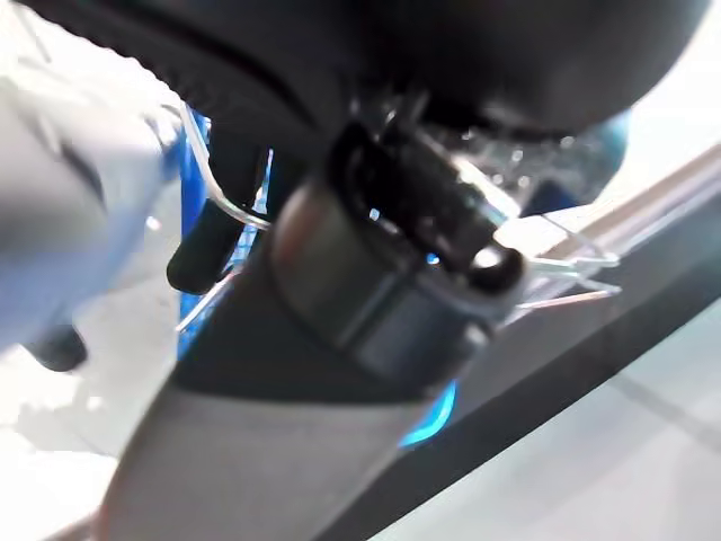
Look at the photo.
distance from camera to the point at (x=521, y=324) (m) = 0.57
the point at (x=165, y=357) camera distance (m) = 0.52
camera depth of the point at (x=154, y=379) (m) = 0.53
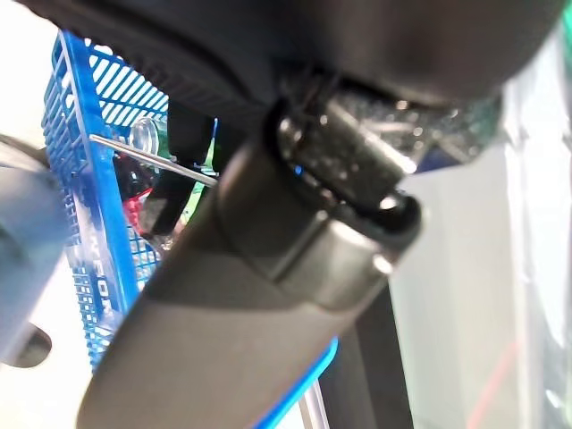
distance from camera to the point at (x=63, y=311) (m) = 0.45
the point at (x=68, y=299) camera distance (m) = 0.45
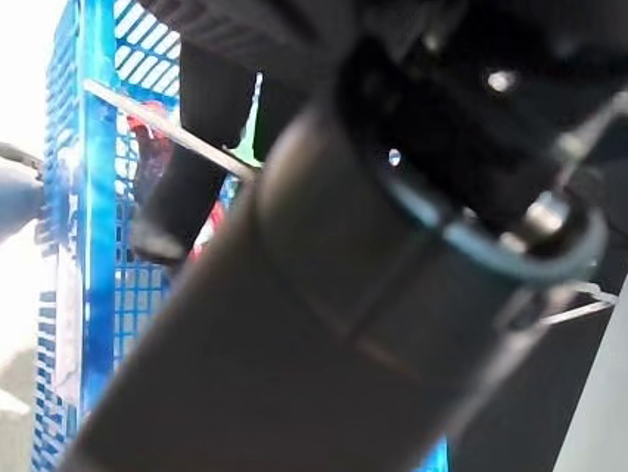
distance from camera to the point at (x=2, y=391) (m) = 0.46
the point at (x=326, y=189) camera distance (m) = 0.05
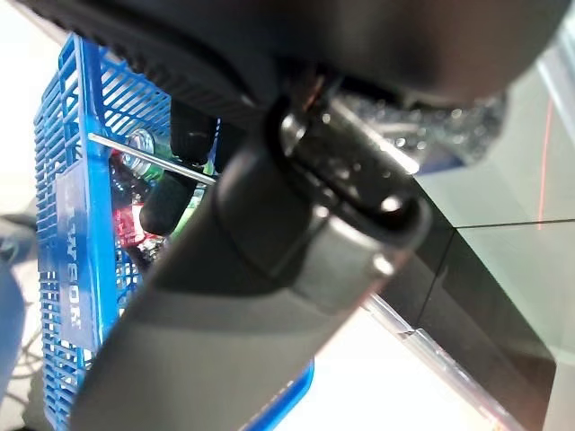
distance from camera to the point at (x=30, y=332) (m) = 0.40
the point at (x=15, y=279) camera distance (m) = 0.39
